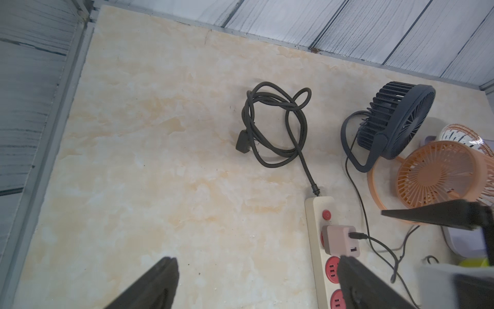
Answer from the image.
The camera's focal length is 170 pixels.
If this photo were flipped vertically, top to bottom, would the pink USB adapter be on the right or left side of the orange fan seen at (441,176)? left
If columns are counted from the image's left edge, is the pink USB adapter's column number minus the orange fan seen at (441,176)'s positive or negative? negative
